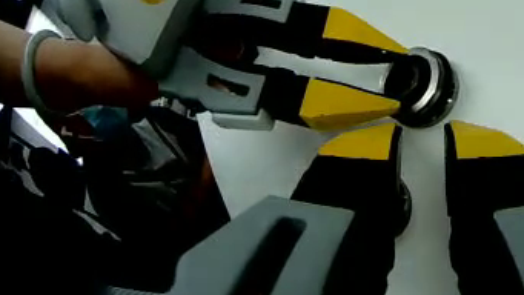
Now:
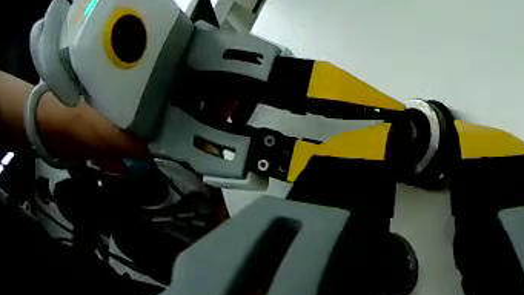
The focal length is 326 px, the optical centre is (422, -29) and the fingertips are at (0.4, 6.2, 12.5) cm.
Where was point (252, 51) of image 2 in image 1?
out of view
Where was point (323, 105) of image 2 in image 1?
[336, 46]
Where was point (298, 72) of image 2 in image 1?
[314, 17]
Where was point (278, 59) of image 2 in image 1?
[295, 4]
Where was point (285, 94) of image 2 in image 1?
[301, 35]
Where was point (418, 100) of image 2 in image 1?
[421, 49]
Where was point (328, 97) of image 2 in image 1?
[342, 38]
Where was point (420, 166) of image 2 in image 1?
[418, 105]
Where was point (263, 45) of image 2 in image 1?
out of view
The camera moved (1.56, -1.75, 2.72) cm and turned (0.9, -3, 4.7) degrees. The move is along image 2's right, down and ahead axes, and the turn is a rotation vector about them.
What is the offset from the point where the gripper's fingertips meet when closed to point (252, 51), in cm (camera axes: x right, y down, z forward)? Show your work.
Same point in image 1: out of view, so can't triangulate
Depth by eye ≈ 15.0 cm
Right of the camera ≈ -8.9 cm
Down from the camera ≈ 4.2 cm
Offset = (right, down, depth) − fingertips = (-8.9, 4.2, 15.0) − (0.4, 6.2, 12.5) = (-9.3, -2.0, 2.5) cm
Would closing now pinch that exact spot? no
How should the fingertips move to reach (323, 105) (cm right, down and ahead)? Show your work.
Same point in image 1: (336, 46)
Lens distortion: too large to triangulate
Depth by eye ≈ 13.8 cm
Right of the camera ≈ -4.6 cm
Down from the camera ≈ 6.2 cm
Offset = (right, down, depth) − fingertips = (-4.6, 6.2, 13.8) − (0.4, 6.2, 12.5) = (-5.0, 0.0, 1.3) cm
Would closing now pinch that exact spot? no
